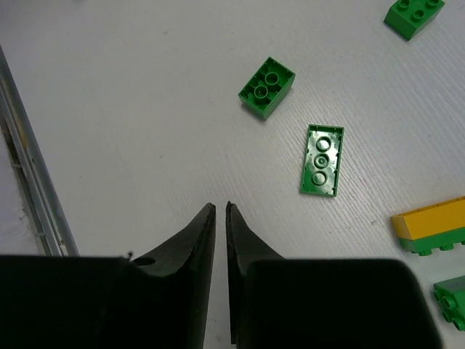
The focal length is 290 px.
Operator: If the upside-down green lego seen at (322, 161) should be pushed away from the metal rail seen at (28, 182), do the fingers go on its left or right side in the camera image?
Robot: left
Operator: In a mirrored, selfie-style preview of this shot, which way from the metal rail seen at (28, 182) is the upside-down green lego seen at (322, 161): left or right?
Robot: left
